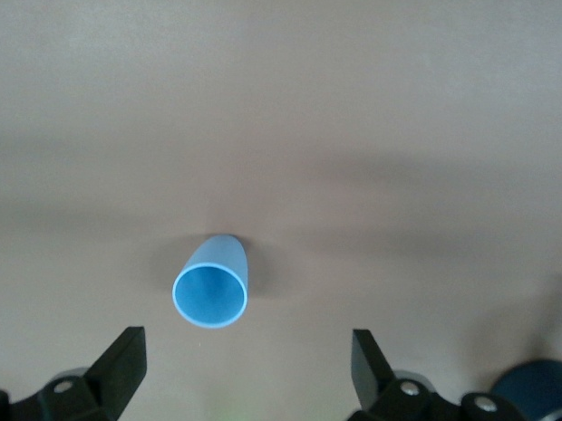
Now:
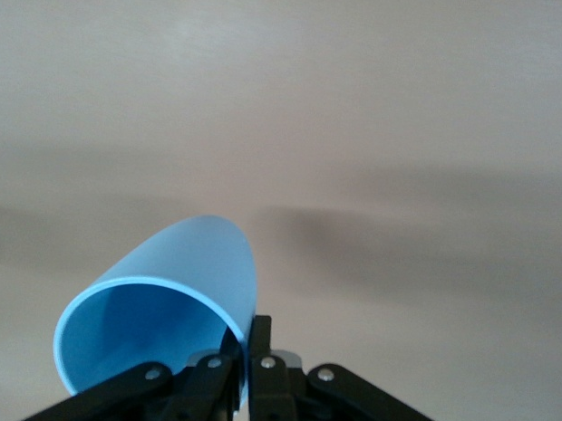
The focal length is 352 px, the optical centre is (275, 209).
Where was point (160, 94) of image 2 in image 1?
[60, 98]
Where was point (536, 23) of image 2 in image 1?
[338, 56]
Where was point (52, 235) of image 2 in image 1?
out of view
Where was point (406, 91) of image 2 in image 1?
[254, 100]
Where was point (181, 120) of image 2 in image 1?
[80, 120]
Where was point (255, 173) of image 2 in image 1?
[144, 162]
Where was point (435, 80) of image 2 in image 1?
[274, 92]
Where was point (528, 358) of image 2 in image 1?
[360, 297]
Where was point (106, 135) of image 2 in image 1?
[14, 131]
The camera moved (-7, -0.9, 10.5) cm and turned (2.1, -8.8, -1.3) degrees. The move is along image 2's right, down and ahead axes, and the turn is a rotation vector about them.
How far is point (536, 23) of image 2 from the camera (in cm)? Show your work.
In image 1: (338, 56)
Lens distortion: small
Without the rotation = (338, 56) rotated by (-2.1, 8.8, 1.3) degrees = (398, 67)
Shift in x = 398 - 536 = -138 px
Pixels from centre = 398 - 275 = 123 px
Depth = (focal length * move right - pixels from centre * move ahead) / shift = (352 * (-7) - 123 * 10.5) / (-138) = (-2464 - 1291.5) / (-138) = -3755.5 / (-138) = 27.2 cm
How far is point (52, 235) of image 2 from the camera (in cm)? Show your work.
In image 1: out of view, so can't triangulate
Depth by eye ≈ 39.3 cm
